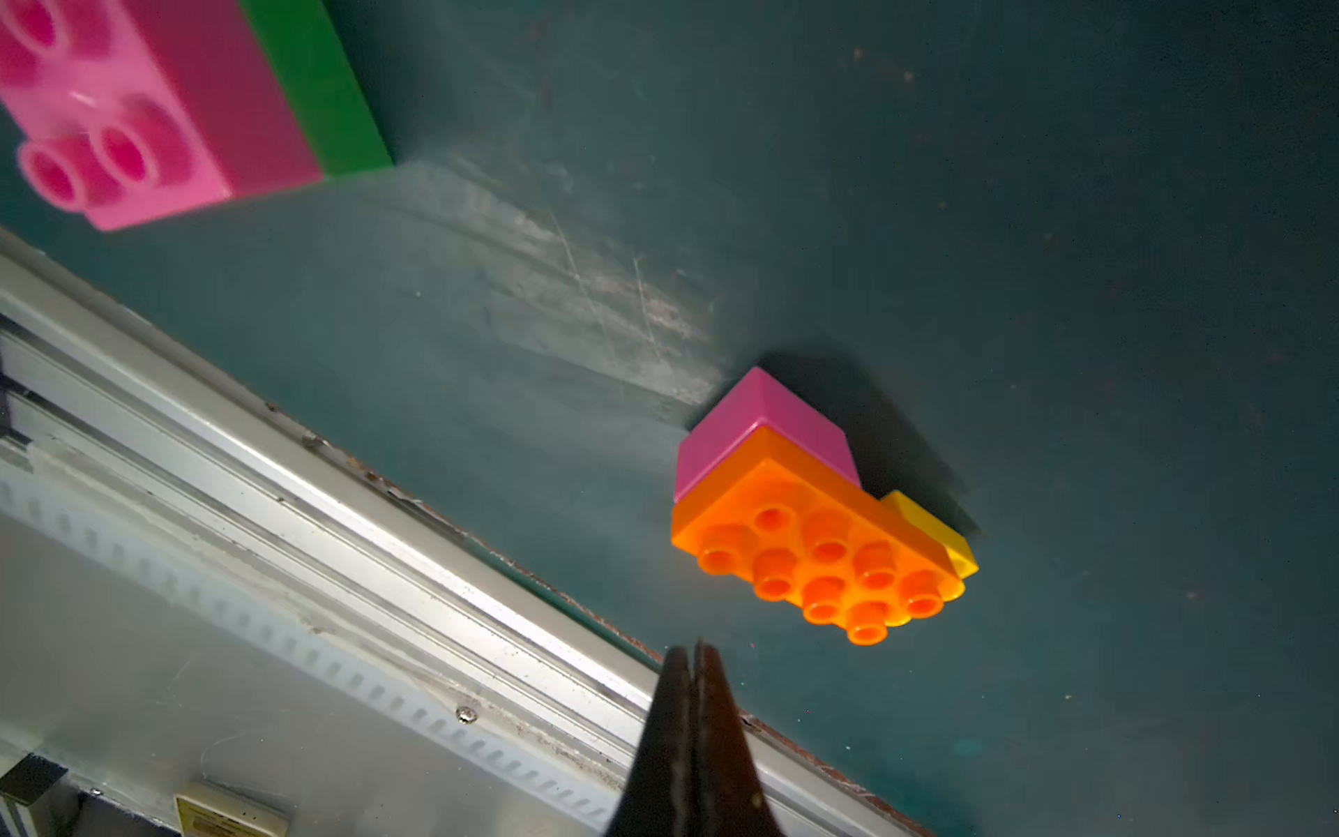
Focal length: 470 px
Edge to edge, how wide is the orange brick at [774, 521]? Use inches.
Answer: Looks like 1.1 inches.
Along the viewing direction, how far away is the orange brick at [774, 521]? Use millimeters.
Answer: I'd estimate 100 millimeters.
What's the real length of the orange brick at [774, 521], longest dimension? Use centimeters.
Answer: I'd say 6.0 centimeters.
